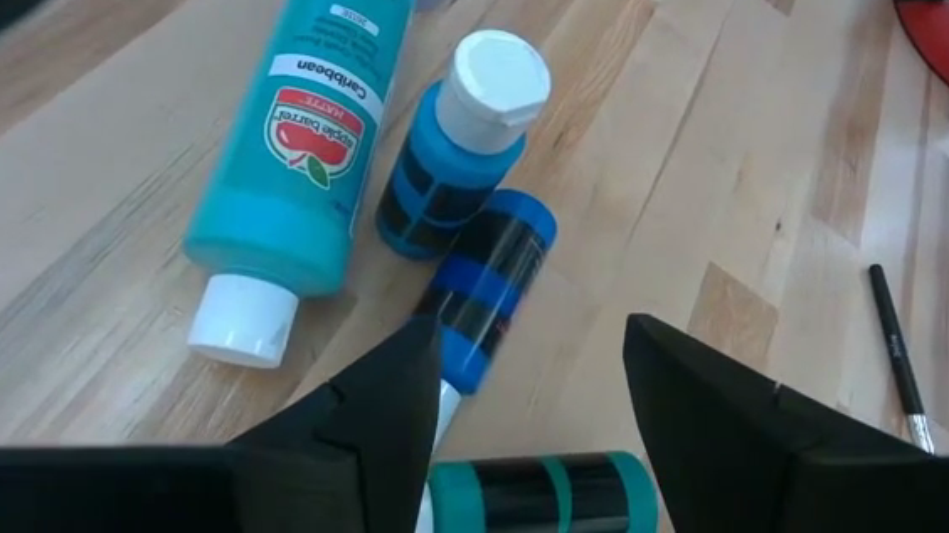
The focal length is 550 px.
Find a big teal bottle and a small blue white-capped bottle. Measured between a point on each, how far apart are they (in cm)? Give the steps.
Big teal bottle: at (268, 239), depth ~ 15.6 cm
Small blue white-capped bottle: at (482, 106), depth ~ 13.7 cm
Gap across the image ~ 7.0 cm
Depth gap = 15.6 - 13.7 = 1.9 cm
Total distance = sqrt(gap across the image**2 + depth gap**2) = sqrt(7.0**2 + 1.9**2) = 7.3 cm
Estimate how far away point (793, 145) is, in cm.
33.4
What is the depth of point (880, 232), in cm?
33.3
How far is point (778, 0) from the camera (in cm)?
39.1
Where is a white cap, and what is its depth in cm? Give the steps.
Pixel: (246, 313)
Opposite edges: (199, 307), (289, 335)
Size in the image = sqrt((289 - 199)**2 + (335 - 307)**2) = 94 px
Real size ~ 2.6 cm
Distance from the camera = focal length * real size / size in the image = 550 * 2.6 / 94 = 15.2 cm
